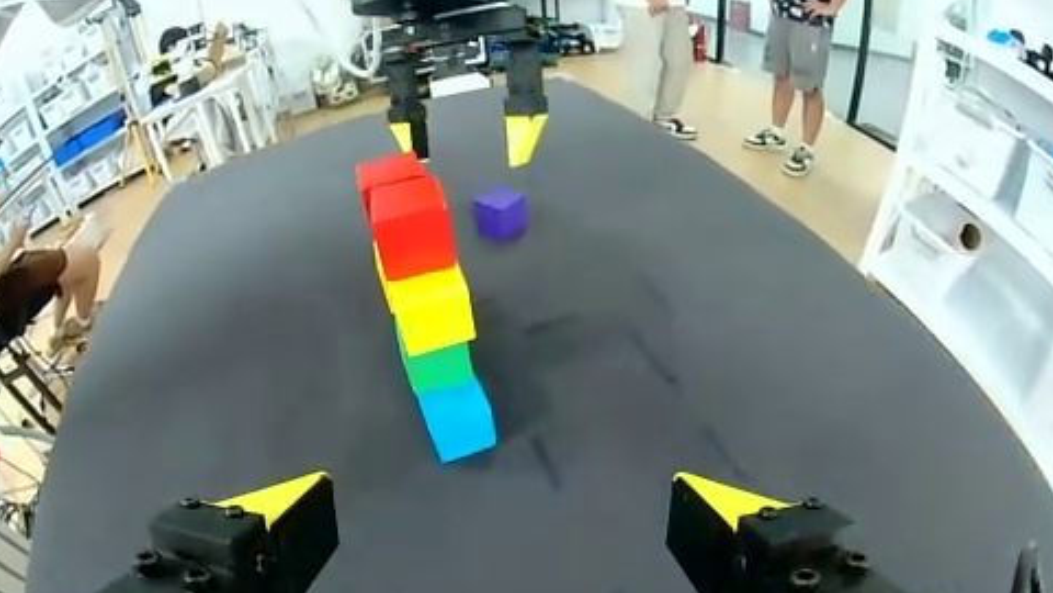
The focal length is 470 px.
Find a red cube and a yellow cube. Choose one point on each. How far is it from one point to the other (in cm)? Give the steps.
Red cube: pixel (409, 214), depth ~ 17.1 cm
Yellow cube: pixel (428, 306), depth ~ 18.2 cm
Difference in the image plane ~ 3.6 cm
Depth difference = 18.2 - 17.1 = 1.1 cm
Total distance = sqrt(difference in the image plane**2 + depth difference**2) = sqrt(3.6**2 + 1.1**2) = 3.8 cm
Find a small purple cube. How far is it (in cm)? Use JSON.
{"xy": [501, 211], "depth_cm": 34.2}
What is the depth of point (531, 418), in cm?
23.8
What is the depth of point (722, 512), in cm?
8.0
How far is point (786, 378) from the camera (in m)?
0.236
